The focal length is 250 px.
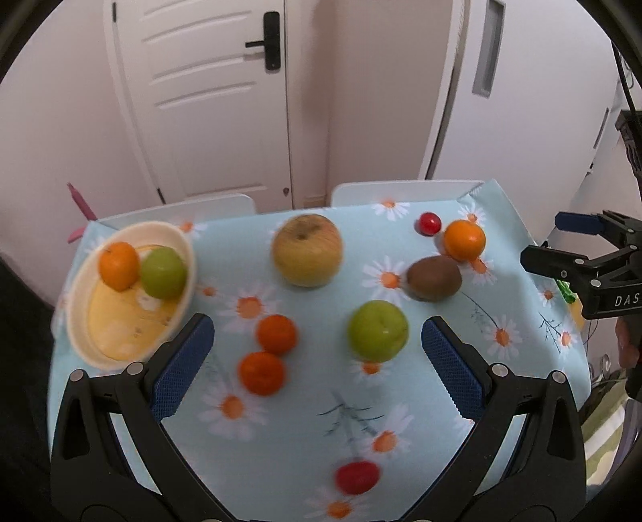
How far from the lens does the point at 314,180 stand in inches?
50.14

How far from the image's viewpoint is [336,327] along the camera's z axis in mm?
227

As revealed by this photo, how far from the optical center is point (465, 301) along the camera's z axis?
24.2 cm

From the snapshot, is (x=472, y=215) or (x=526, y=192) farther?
(x=526, y=192)

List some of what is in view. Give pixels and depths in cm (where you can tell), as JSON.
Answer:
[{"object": "bowl", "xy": [80, 321]}, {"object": "green apple", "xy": [377, 330], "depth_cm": 17.6}, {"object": "green fruit", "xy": [163, 272], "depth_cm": 20.2}]

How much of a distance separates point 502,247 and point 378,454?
31.5cm

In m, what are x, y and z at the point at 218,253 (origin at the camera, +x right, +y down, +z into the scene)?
(-0.123, 0.004, 0.281)

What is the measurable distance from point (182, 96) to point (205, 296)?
39.81 inches

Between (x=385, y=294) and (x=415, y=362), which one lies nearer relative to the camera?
(x=415, y=362)

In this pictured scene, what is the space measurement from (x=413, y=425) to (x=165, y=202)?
1.436m

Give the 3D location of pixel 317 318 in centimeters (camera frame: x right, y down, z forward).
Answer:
(-0.2, 6.5, 23.3)

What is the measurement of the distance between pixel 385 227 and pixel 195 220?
10.19 inches

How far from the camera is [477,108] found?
0.305 meters

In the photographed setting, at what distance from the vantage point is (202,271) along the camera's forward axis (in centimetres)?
26.4

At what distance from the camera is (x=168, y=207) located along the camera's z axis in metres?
0.291

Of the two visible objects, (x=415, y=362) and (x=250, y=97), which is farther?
(x=250, y=97)

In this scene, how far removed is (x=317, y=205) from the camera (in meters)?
1.399

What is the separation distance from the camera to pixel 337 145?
96.3cm
